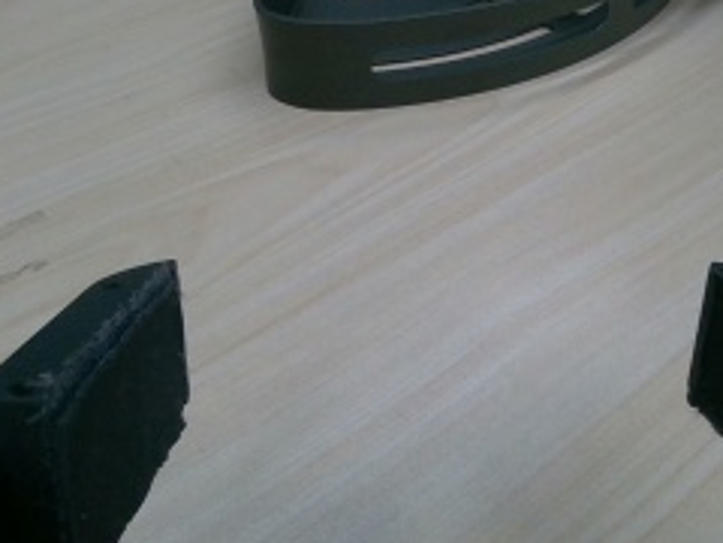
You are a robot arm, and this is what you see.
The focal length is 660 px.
<question>Between point (61, 28) and the rack seen at (347, 52), what's closest to the camera?</question>
<answer>The rack seen at (347, 52)</answer>
<question>How far back from the lens is point (254, 263)?</question>
<answer>22.7 cm</answer>
<question>Guess how far point (55, 269) is from the lens.</question>
<answer>23.2 cm</answer>
<question>Say how far the rack seen at (347, 52) is from point (61, 28).</question>
<answer>18.1 cm</answer>
<question>If you measured from the camera, would point (67, 128) or point (498, 276) be closer?</question>
<answer>Point (498, 276)</answer>
<question>What's the depth of point (25, 152) in this frame?</question>
<answer>27.8 cm</answer>
